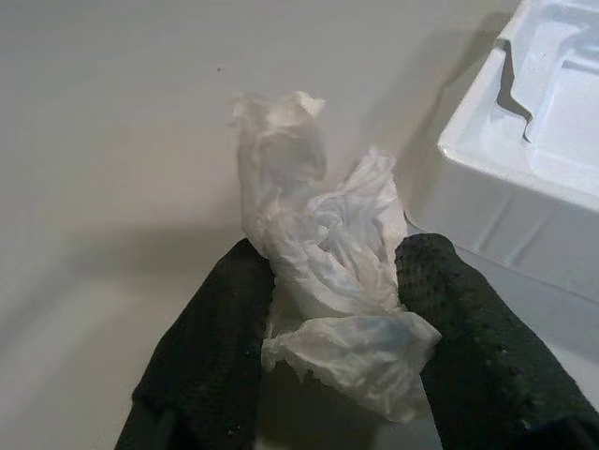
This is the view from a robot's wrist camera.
Query: What is the distance between the camera and the crumpled white tissue wad located at <323, 262>? Say it as you would aloud.
Result: eight centimetres
Query: Is it the surface at <395, 191> or the surface at <323, 305> that's farther from the camera?
Result: the surface at <395, 191>
Query: Which of the surface at <500, 311> and the surface at <334, 207> is at the greater distance from the camera?
Result: the surface at <334, 207>
Query: what is distance of the surface at <447, 277> to the camera
Say it as you would aloud.
Result: seven centimetres
Query: please estimate depth for the surface at <255, 284>
Say it as you would aloud.
Result: seven centimetres
Query: Say the depth of the surface at <323, 367>. Say it as you would aloud.
Result: seven centimetres
Query: how far is the surface at <500, 311> from the crumpled white tissue wad located at <323, 262> in real life
Say it as you would aloud.
Result: three centimetres
